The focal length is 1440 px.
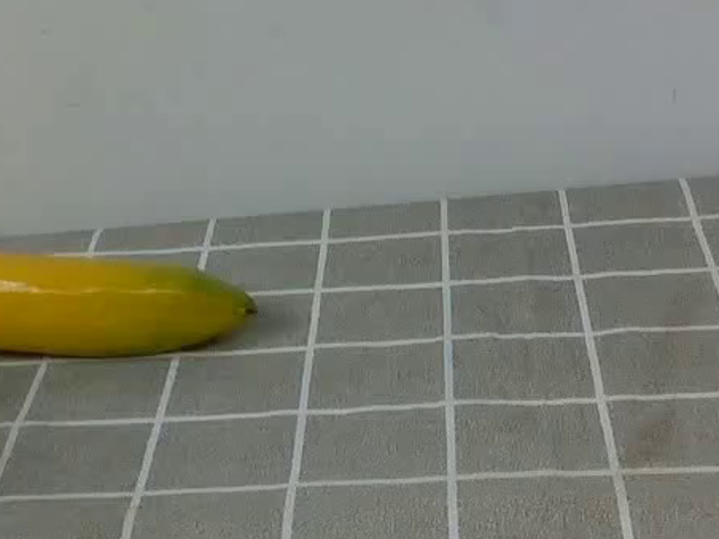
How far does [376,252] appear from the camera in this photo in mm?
518

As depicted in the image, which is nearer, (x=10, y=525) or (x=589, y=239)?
(x=10, y=525)

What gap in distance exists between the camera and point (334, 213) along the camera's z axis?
0.548 metres

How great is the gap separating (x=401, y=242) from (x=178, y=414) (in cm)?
12.0

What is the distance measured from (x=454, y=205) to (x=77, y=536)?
0.686 ft

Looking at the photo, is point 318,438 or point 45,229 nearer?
point 318,438

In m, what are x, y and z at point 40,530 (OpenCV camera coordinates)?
(-0.090, 0.074, 0.401)

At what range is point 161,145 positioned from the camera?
0.545 m

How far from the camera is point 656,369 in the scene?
0.441m

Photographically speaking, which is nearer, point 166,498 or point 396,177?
point 166,498

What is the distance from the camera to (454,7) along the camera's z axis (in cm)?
51.4

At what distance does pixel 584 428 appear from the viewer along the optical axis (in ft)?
1.375

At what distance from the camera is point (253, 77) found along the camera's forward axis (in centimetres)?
53.0

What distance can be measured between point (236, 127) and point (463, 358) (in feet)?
0.465

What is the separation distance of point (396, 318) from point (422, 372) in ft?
0.109

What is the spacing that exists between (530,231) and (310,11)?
0.111m

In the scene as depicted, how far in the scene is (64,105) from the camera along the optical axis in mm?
536

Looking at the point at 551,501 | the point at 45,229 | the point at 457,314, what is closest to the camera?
the point at 551,501

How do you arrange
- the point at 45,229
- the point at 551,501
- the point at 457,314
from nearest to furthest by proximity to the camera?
1. the point at 551,501
2. the point at 457,314
3. the point at 45,229

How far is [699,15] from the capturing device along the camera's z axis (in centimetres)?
51.6

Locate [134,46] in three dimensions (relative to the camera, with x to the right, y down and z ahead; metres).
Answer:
(-0.082, -0.082, 0.523)

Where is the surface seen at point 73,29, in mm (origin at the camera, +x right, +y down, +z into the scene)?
(-104, -88, 519)

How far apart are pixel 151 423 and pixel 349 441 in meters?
0.063
